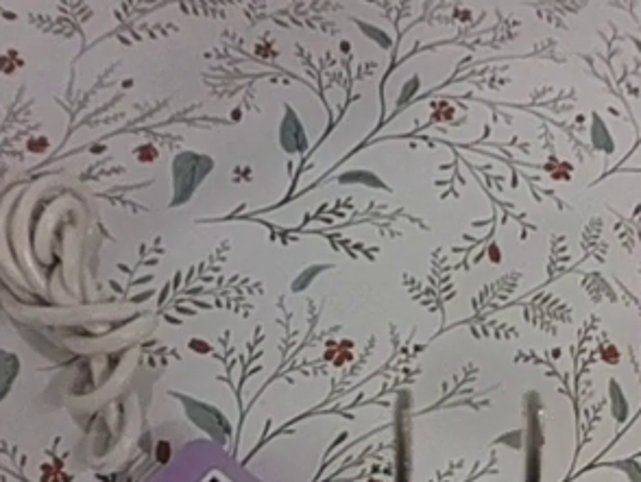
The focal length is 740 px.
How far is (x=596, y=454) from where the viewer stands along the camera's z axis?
1.081 feet

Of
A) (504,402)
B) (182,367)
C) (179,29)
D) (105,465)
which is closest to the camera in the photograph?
(105,465)

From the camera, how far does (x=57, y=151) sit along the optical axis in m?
0.356

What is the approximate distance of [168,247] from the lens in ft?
1.123

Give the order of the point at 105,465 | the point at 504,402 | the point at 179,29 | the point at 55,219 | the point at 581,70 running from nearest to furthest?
1. the point at 105,465
2. the point at 55,219
3. the point at 504,402
4. the point at 179,29
5. the point at 581,70

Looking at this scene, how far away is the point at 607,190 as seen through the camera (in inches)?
16.42

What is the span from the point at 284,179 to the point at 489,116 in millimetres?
134

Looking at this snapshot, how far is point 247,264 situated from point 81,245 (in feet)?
0.269

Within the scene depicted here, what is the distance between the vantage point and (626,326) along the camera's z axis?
37.1 centimetres

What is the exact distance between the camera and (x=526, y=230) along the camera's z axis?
0.389 meters

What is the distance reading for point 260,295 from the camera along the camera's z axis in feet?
1.111

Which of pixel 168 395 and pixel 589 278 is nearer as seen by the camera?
pixel 168 395

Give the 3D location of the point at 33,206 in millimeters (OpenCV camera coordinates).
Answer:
(-117, -16, 289)

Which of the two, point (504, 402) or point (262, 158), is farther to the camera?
point (262, 158)

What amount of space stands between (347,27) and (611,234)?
19.9 centimetres

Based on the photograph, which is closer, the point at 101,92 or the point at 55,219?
the point at 55,219

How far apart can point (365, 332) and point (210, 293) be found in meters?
0.073

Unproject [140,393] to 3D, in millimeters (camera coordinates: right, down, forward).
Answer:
(-77, 62, 306)

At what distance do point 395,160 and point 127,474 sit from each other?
0.210 m

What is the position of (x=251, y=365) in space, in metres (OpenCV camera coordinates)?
(-0.030, 0.053, 0.321)

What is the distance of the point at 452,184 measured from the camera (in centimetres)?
39.4

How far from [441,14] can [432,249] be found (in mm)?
179

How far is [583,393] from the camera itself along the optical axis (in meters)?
0.346
